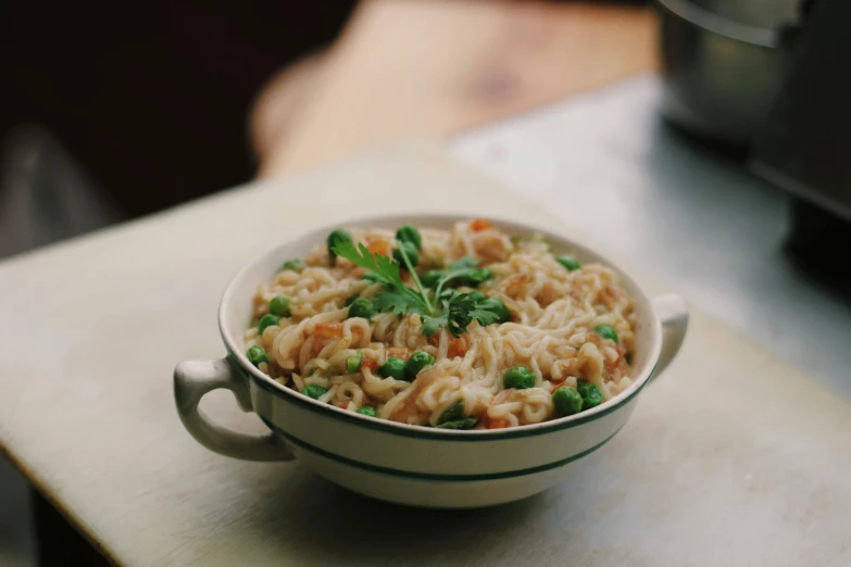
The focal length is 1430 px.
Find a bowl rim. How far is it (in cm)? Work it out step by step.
Pixel: (417, 428)
Edges: (218, 320), (659, 350)
Size in the image = sqrt((659 - 218)^2 + (350 - 320)^2) = 442 px
Actual size ≈ 12.6 cm
Distance = focal length * actual size / size in the image = 1430 * 12.6 / 442 = 40.8 cm
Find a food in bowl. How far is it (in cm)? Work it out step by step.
Pixel: (443, 326)
Edges: (254, 316), (633, 336)
Size in the image = sqrt((633 - 254)^2 + (336 - 316)^2) = 380 px
Actual size ≈ 11.6 cm
Distance = focal length * actual size / size in the image = 1430 * 11.6 / 380 = 43.7 cm
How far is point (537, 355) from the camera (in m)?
0.431
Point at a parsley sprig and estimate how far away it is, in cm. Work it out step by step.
Pixel: (421, 297)
Edges: (332, 249), (499, 318)
Size in the image = sqrt((499 - 332)^2 + (318 - 249)^2) = 181 px
Actual size ≈ 5.6 cm
Distance = focal length * actual size / size in the image = 1430 * 5.6 / 181 = 44.2 cm
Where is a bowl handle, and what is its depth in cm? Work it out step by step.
Pixel: (211, 431)
Edges: (178, 364), (264, 460)
Size in the image = sqrt((264 - 178)^2 + (460 - 364)^2) = 129 px
Actual size ≈ 3.8 cm
Distance = focal length * actual size / size in the image = 1430 * 3.8 / 129 = 42.1 cm
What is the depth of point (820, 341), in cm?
57.9
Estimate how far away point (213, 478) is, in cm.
45.4
